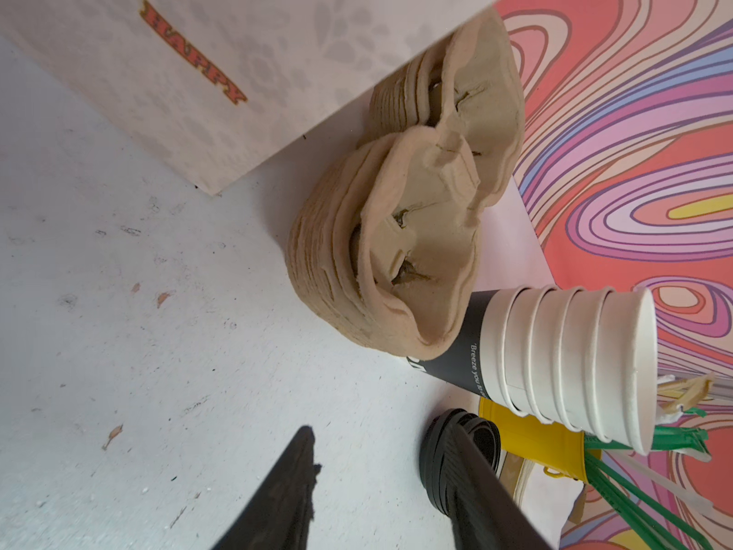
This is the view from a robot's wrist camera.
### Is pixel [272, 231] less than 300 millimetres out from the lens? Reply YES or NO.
YES.

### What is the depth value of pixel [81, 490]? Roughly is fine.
147 millimetres.

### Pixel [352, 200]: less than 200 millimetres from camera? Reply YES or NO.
YES.

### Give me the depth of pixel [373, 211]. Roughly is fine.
131 millimetres.

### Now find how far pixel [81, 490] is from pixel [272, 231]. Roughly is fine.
150 millimetres.

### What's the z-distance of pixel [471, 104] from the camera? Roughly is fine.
244 millimetres.

